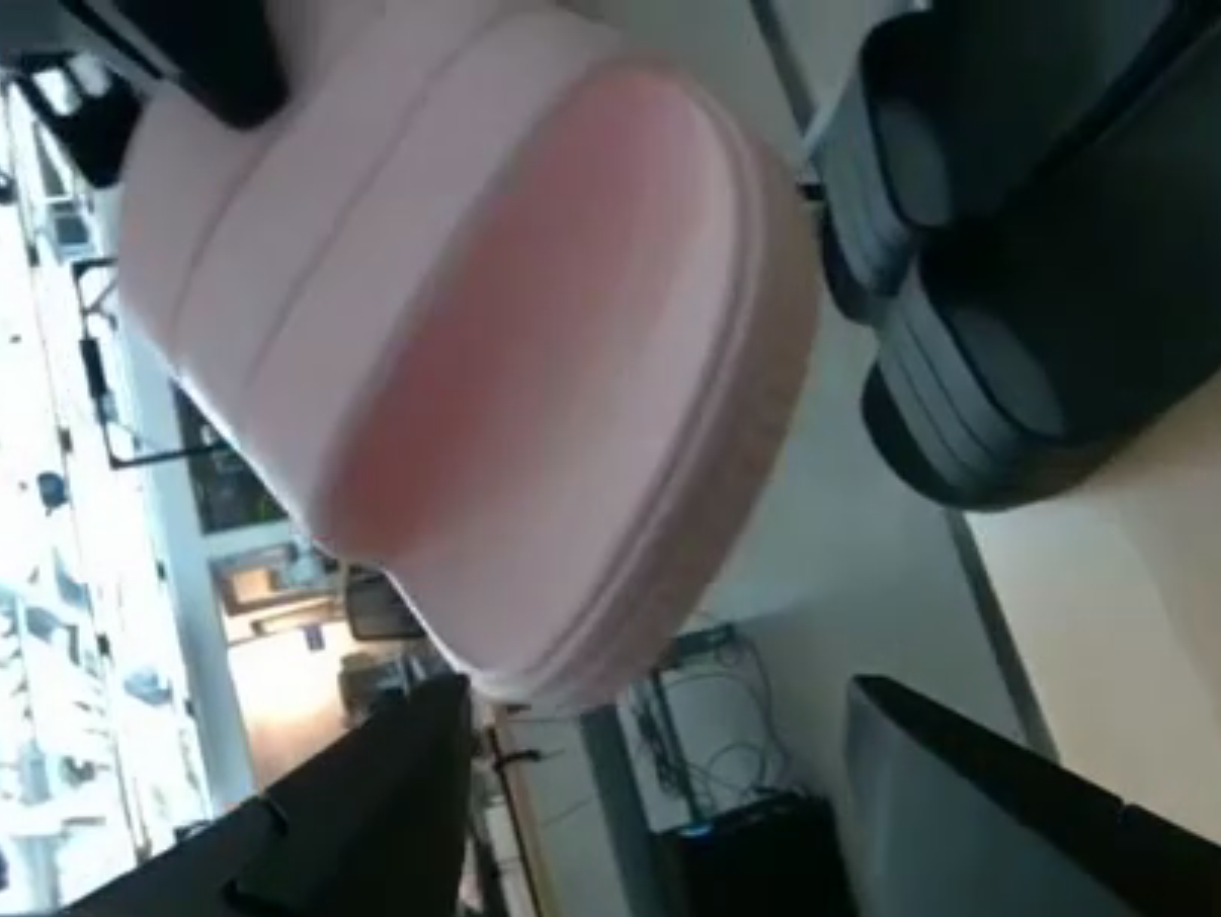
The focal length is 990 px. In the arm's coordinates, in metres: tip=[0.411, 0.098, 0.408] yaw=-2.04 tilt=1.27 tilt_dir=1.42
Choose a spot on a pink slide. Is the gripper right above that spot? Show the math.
Pink slide: at (469, 277)
Spot straight below the gripper: right of the picture
Error right in the picture ≈ -0.068 m
Error up in the picture ≈ 0.027 m
Picture right, in the arm's axes = (cos(yaw), sin(yaw)) = (cos(-2.04), sin(-2.04)) = (-0.452, -0.892)
Picture up, in the arm's axes = (-sin(yaw), cos(yaw)) = (0.892, -0.452)
Move = error right × picture right + error up × picture up = -0.068 × (-0.452, -0.892) + 0.027 × (0.892, -0.452) = (0.055, 0.048) m
New position = tip + move = (0.411, 0.098) + (0.055, 0.048) = (0.466, 0.146) m
Length of the move = √(0.055² + 0.048²) = 0.073 m
Lined up (within 0.02 m)? 0.073 ≥ 0.02, so no
